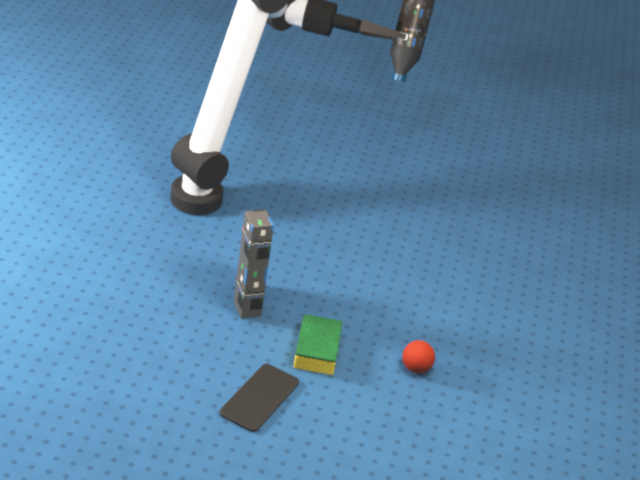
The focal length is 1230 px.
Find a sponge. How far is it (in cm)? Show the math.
Position in the image: (318, 344)
Edges: (298, 340), (337, 348)
Apparent size = sqrt((337 - 298)^2 + (348 - 340)^2) = 40 px
True size ≈ 6.9 cm
Distance = focal length * true size / apparent size = 1230 * 6.9 / 40 = 212.2 cm
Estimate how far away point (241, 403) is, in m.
2.01
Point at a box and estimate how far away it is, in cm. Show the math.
Position in the image: (253, 263)
Edges: (239, 262), (267, 265)
Apparent size = sqrt((267 - 239)^2 + (265 - 262)^2) = 28 px
True size ≈ 5.0 cm
Distance = focal length * true size / apparent size = 1230 * 5.0 / 28 = 219.6 cm
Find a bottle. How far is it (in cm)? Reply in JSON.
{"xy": [416, 33], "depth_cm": 258.9}
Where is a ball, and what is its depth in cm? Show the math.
Position in the image: (418, 356)
Edges: (402, 356), (434, 356)
Apparent size = 434 - 402 = 32 px
True size ≈ 5.5 cm
Distance = focal length * true size / apparent size = 1230 * 5.5 / 32 = 211.4 cm
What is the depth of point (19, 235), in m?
2.30
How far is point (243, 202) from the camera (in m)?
2.48
